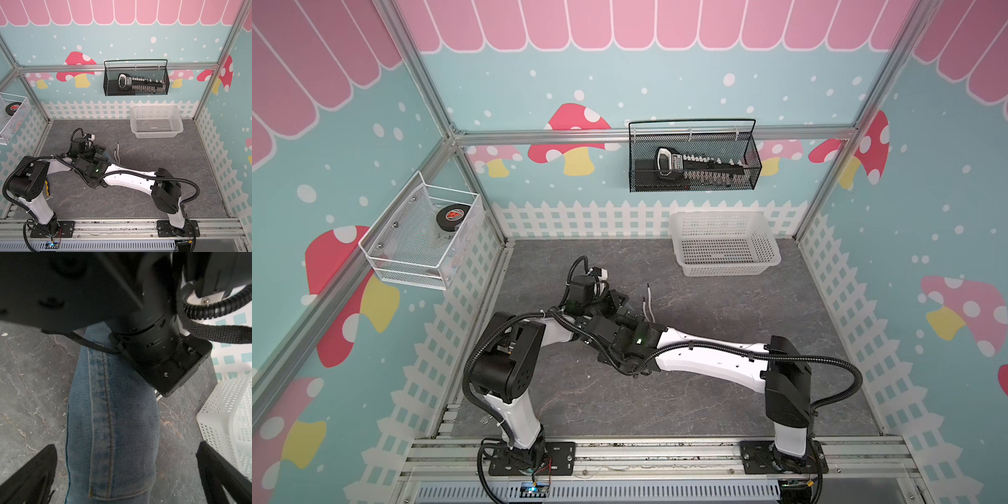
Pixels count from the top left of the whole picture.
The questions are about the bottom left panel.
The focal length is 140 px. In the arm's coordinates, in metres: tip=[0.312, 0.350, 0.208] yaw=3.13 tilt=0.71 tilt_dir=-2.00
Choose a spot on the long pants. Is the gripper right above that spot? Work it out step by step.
Long pants: at (111, 415)
Where the gripper would land: (93, 420)
Error right in the image ≈ 0.002 m
Error up in the image ≈ 0.021 m
Image right, in the arm's axes = (cos(yaw), sin(yaw)) = (cos(3.13), sin(3.13)) = (-1.000, 0.012)
Image up, in the arm's axes = (-sin(yaw), cos(yaw)) = (-0.012, -1.000)
Move = error right × image right + error up × image up = 0.002 × (-1.000, 0.012) + 0.021 × (-0.012, -1.000) = (-0.002, -0.021) m
Goal = tip + move = (0.312, 0.350) + (-0.002, -0.021) = (0.310, 0.329) m
Length of the move = √((-0.002)² + (-0.021)²) = 0.021 m
Lined up (within 0.02 m)? 0.021 ≥ 0.02, so no
